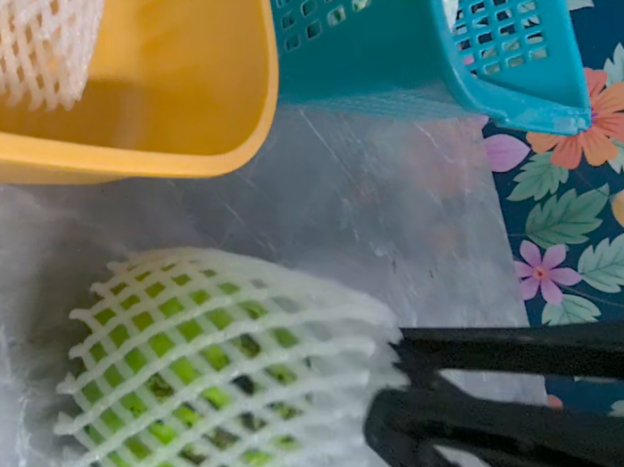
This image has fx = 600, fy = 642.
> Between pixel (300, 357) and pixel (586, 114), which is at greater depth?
Pixel (586, 114).
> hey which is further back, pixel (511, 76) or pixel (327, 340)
Pixel (511, 76).
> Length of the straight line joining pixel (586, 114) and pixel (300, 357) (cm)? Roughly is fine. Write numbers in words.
Thirty-three centimetres.
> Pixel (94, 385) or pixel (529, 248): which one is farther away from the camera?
Pixel (529, 248).
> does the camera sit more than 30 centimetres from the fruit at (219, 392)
No.
